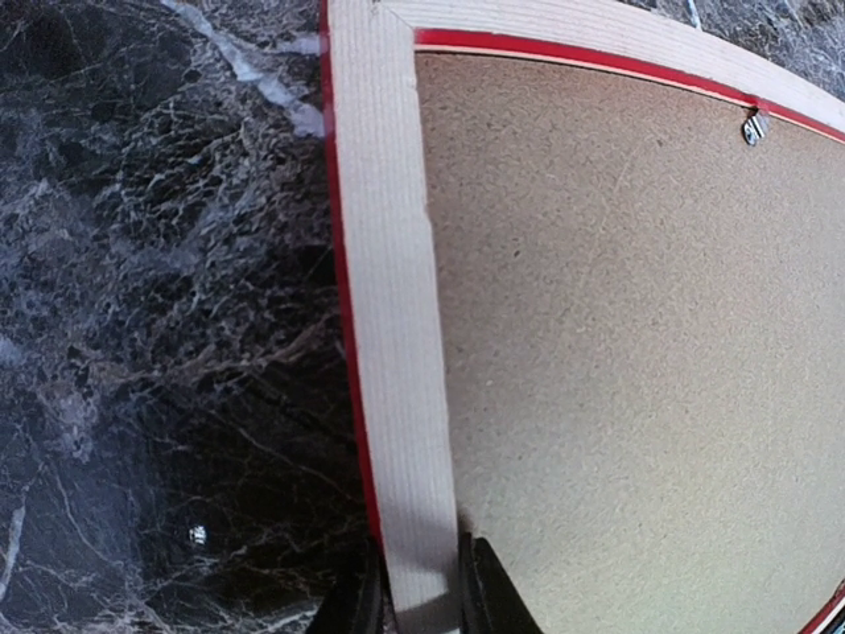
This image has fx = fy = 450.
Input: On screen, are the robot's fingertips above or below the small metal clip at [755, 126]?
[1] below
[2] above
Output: 1
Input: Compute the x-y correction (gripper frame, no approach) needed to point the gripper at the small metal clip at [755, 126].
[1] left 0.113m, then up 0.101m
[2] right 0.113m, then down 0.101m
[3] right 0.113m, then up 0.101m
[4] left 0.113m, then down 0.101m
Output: 3
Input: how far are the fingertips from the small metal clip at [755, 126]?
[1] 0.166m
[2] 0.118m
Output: 1
